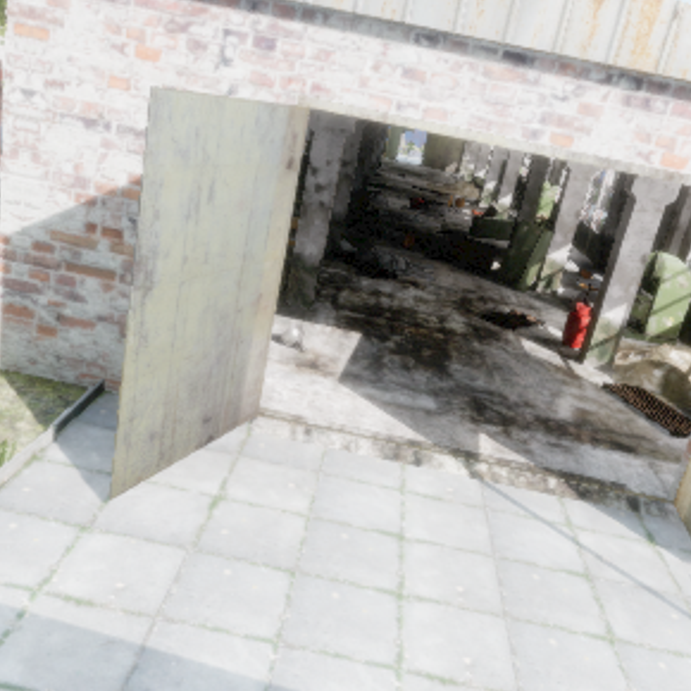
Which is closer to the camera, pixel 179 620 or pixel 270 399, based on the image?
pixel 179 620

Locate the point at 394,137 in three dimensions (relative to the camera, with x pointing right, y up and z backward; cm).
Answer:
(351, 1505, -5554)

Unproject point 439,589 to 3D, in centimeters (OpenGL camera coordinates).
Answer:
(90, -234, -723)

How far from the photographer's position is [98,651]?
5.66 metres

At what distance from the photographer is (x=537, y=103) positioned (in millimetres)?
8492

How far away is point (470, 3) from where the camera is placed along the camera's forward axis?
802cm

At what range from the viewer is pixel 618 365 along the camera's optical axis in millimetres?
15444

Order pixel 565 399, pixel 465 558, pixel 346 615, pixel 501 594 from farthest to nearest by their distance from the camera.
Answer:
pixel 565 399 → pixel 465 558 → pixel 501 594 → pixel 346 615

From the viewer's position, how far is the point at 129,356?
6.97m

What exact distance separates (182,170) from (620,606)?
235 inches

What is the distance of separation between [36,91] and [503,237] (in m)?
22.0

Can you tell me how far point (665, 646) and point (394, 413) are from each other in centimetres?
480

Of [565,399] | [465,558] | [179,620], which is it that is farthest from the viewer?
[565,399]

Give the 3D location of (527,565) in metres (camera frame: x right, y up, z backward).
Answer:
(1.90, -2.31, -7.93)

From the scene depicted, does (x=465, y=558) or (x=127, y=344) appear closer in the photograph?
(x=127, y=344)

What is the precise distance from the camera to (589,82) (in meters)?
8.38

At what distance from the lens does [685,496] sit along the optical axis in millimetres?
9439

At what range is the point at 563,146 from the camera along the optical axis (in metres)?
8.61

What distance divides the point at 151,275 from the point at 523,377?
27.4 feet

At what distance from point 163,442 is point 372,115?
4.28m

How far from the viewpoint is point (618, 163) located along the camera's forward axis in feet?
28.2

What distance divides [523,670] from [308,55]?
661 cm

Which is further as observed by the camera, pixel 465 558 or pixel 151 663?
pixel 465 558
